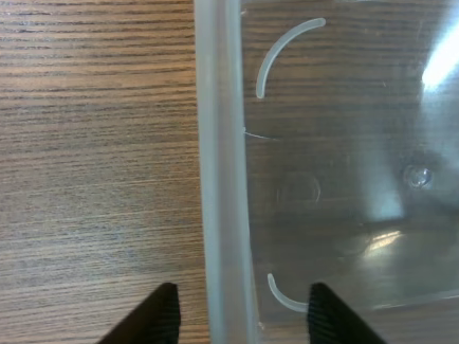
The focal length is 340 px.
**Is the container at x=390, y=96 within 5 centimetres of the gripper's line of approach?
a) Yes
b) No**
b) No

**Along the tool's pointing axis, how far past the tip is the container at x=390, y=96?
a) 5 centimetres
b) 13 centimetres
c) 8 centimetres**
c) 8 centimetres

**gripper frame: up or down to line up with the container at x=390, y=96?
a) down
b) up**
b) up

